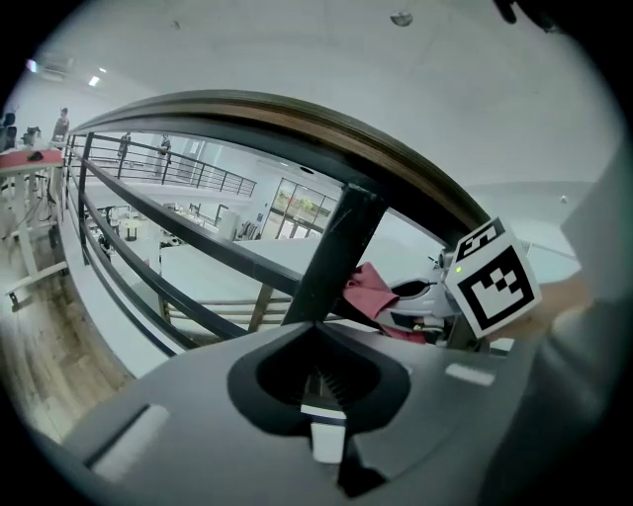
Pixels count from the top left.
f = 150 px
Prompt: Let me know whether the surface at 229,292 is farther from the camera than 3 meters.
Response: no

Prompt: Let me know whether the surface at 286,227 is farther from the camera than 3.5 meters.
Response: yes

Prompt: Let me know whether the surface at 260,184 is farther from the camera than 20 meters.
Response: no

Prompt: Let me know whether the surface at 219,152 is farther from the camera than 1.9 meters.
Response: yes

Prompt: Let me know whether the surface at 221,286 is farther from the camera than 0.96 meters.
Response: yes

Prompt: Let me know whether the surface at 245,173 is farther from the camera than 2.9 meters.
Response: yes

Prompt: Could you work out the distance between the surface at 229,292 and the surface at 260,184? Report lengths in m.
Response: 6.50

